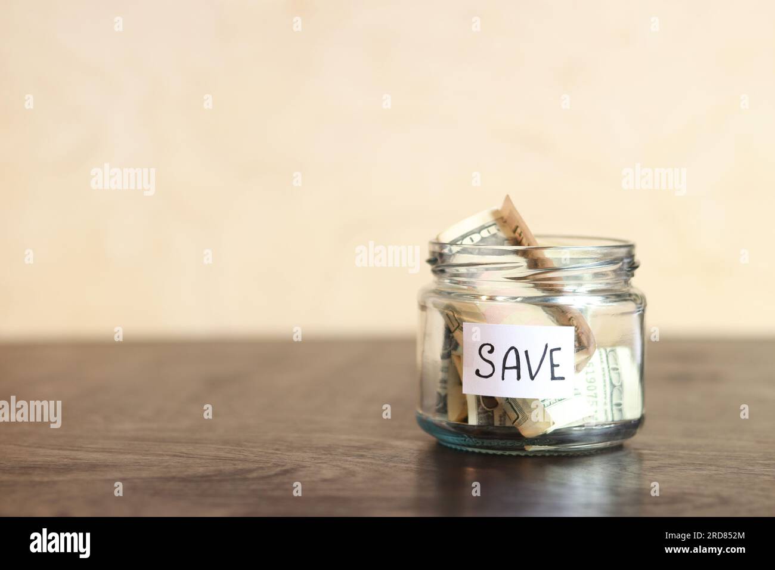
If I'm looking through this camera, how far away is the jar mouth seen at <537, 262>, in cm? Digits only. 48.7
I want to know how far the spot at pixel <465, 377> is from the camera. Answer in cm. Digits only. 48.1
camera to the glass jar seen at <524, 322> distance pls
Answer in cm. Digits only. 48.2
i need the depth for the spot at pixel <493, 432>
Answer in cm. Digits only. 48.1
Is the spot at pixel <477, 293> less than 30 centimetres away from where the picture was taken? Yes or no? no
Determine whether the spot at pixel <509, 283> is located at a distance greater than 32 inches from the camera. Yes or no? no
